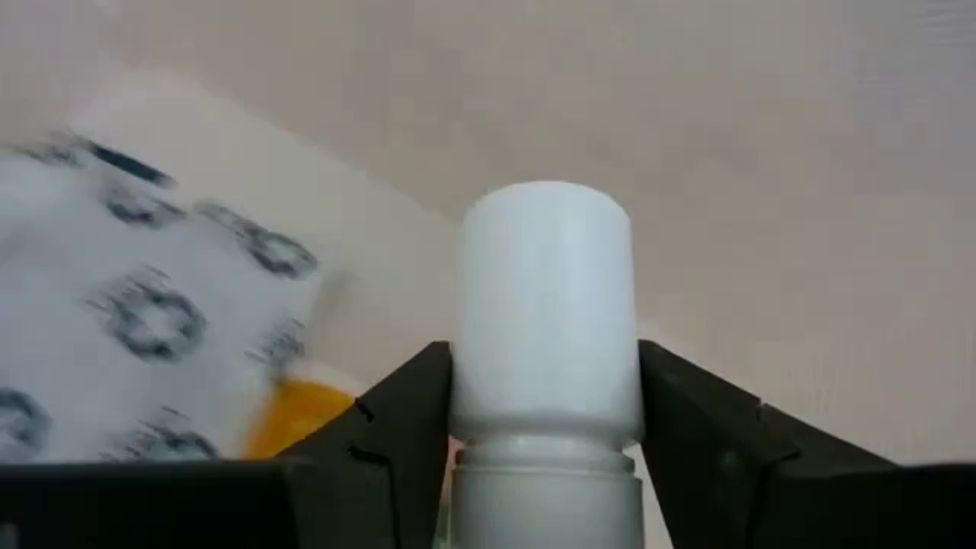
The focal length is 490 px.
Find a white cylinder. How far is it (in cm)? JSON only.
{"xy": [545, 319], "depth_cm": 9.1}
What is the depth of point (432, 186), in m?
0.251
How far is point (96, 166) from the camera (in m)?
0.204
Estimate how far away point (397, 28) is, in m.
0.271
